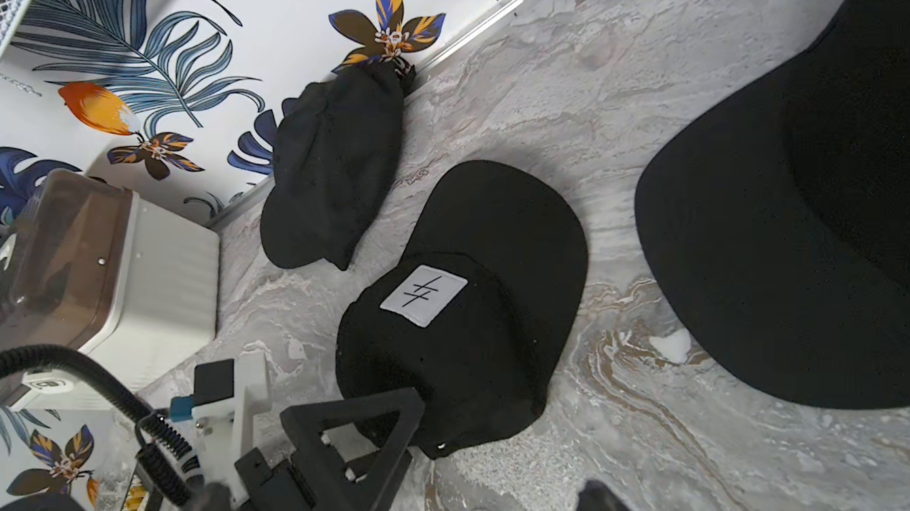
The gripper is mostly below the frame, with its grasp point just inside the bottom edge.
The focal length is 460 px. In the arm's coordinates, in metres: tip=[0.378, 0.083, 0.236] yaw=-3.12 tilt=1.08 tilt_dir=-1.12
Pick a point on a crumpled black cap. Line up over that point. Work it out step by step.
Crumpled black cap: at (332, 175)
Spot straight below the gripper: (659, 502)
Error right in the image ≈ -0.213 m
Error up in the image ≈ 0.256 m
Image right, in the arm's axes = (cos(yaw), sin(yaw)) = (cos(-3.12), sin(-3.12)) = (-1.000, -0.022)
Image up, in the arm's axes = (-sin(yaw), cos(yaw)) = (0.022, -1.000)
Move = error right · image right + error up · image up = -0.213 · (-1.000, -0.022) + 0.256 · (0.022, -1.000) = (0.219, -0.251) m
Target = tip + move = (0.378, 0.083) + (0.219, -0.251) = (0.597, -0.168) m
Length of the move = √(0.219² + (-0.251)²) = 0.333 m
Lined up before moving (within 0.02 m)? 0.333 ≥ 0.02, so no
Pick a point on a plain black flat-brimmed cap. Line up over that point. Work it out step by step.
Plain black flat-brimmed cap: at (904, 167)
Spot straight below the gripper: (659, 502)
Error right in the image ≈ 0.134 m
Error up in the image ≈ 0.118 m
Image right, in the arm's axes = (cos(yaw), sin(yaw)) = (cos(-3.12), sin(-3.12)) = (-1.000, -0.022)
Image up, in the arm's axes = (-sin(yaw), cos(yaw)) = (0.022, -1.000)
Move = error right · image right + error up · image up = 0.134 · (-1.000, -0.022) + 0.118 · (0.022, -1.000) = (-0.131, -0.121) m
Target = tip + move = (0.378, 0.083) + (-0.131, -0.121) = (0.247, -0.038) m
Length of the move = √((-0.131)² + (-0.121)²) = 0.178 m
Lined up before moving (within 0.02 m)? 0.178 ≥ 0.02, so no
